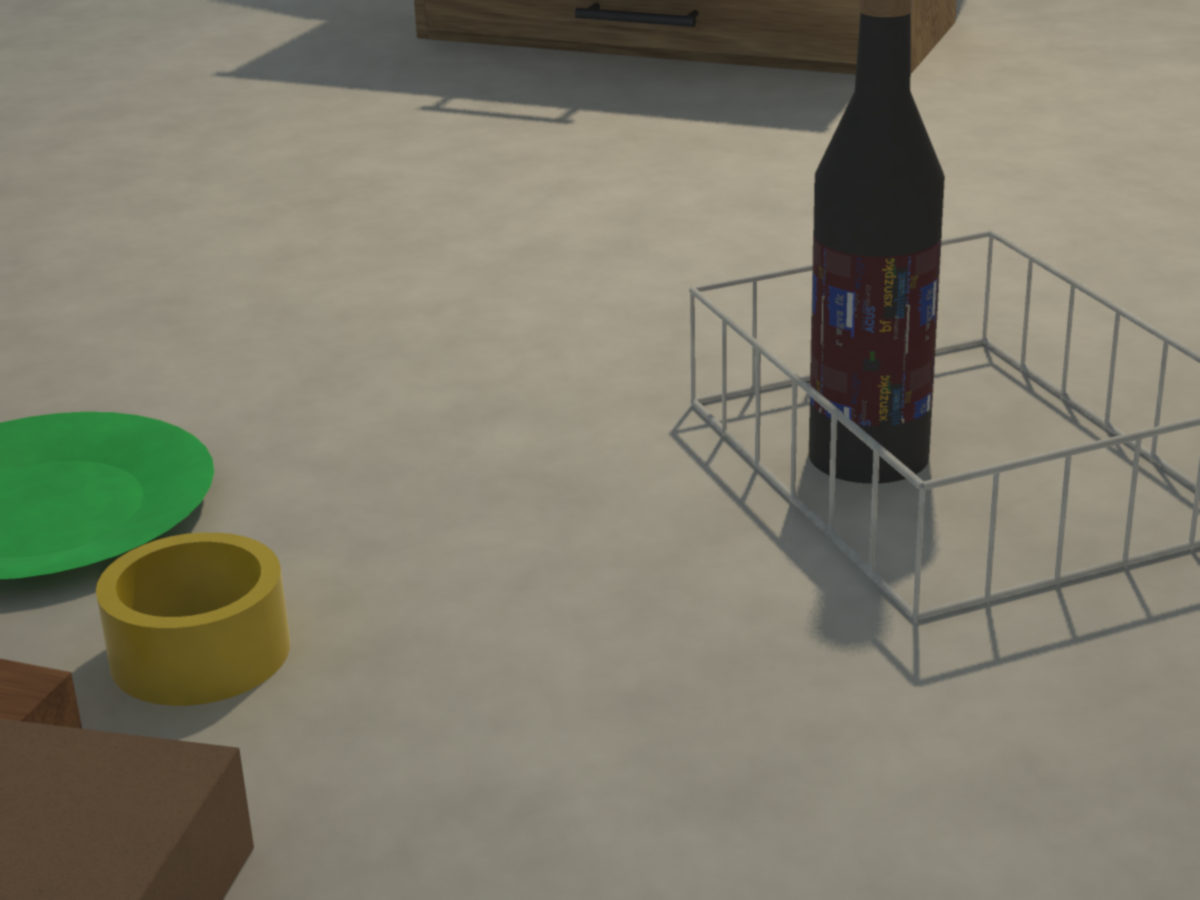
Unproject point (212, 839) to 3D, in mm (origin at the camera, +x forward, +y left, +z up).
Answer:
(835, 170, -171)

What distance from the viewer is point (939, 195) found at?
110.5cm

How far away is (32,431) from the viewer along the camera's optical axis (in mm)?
1244

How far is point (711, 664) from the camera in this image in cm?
100.5

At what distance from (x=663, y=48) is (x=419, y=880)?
1.287m

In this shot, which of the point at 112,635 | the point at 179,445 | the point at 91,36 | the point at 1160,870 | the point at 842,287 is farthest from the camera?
the point at 91,36

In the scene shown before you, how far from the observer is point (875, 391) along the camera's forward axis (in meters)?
1.144

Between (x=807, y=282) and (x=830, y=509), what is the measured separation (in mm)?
388

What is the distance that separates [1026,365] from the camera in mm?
1302

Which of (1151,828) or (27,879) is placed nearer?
(27,879)

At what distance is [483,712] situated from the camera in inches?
38.32

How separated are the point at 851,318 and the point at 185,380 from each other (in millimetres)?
488

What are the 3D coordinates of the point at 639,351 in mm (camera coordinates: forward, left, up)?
(1355, -28, 70)

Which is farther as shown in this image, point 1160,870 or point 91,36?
point 91,36

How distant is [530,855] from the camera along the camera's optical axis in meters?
0.873

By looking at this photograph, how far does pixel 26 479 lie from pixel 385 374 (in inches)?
10.21

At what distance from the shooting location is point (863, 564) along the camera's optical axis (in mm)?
1079

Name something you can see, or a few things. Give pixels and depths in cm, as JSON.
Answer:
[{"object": "bottle", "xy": [876, 263], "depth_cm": 110.5}]
